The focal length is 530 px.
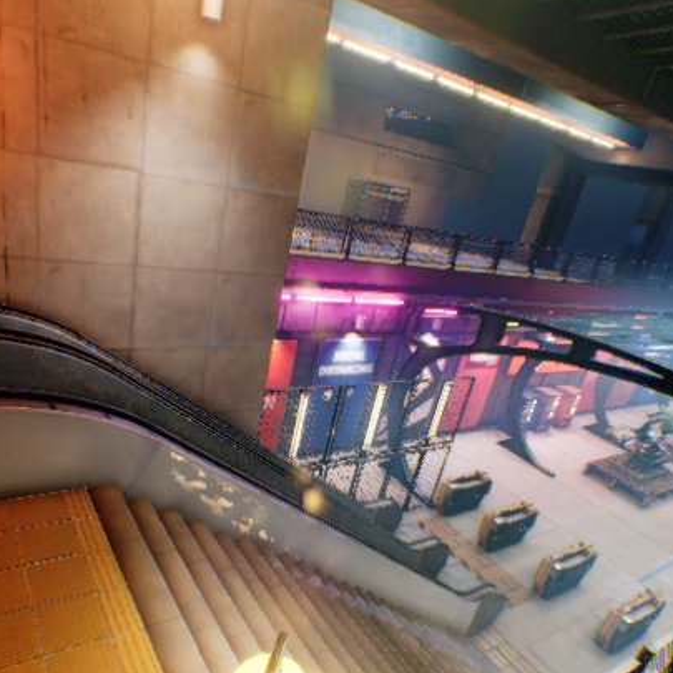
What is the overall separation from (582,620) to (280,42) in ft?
50.4

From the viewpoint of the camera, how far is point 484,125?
47.1 m

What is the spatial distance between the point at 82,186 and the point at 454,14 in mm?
11738

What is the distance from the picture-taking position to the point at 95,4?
25.8 feet

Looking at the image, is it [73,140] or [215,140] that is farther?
[215,140]

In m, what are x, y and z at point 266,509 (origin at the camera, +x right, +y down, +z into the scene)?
(-0.95, 2.36, 6.88)

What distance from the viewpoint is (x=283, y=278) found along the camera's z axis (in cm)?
1107

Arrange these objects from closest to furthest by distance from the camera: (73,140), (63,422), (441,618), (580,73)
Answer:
1. (63,422)
2. (73,140)
3. (441,618)
4. (580,73)

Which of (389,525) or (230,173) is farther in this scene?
(389,525)

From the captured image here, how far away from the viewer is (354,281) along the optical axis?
58.3 ft

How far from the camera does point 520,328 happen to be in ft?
55.7

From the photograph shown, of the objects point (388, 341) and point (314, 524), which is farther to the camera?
point (388, 341)

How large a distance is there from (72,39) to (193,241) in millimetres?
3245

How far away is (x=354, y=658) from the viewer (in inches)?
231

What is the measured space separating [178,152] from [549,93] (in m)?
22.8

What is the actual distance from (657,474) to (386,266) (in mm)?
15088

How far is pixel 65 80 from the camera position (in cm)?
790

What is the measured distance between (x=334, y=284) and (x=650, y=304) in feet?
70.3

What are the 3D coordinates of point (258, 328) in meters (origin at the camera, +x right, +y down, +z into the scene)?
(-1.65, -0.10, 11.11)

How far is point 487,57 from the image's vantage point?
19075 mm

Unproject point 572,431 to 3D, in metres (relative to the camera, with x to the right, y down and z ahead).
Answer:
(12.12, 5.07, 27.67)

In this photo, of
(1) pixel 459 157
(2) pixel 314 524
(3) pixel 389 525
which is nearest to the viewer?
(2) pixel 314 524

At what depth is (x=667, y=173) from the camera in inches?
1271
